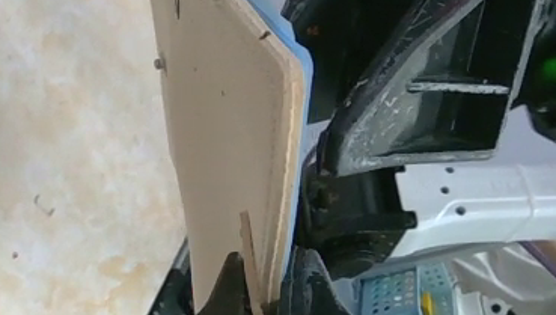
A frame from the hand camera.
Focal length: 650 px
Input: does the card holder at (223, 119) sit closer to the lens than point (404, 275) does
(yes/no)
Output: Yes
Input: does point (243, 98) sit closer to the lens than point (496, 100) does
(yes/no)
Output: Yes
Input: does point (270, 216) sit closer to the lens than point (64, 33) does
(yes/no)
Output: Yes
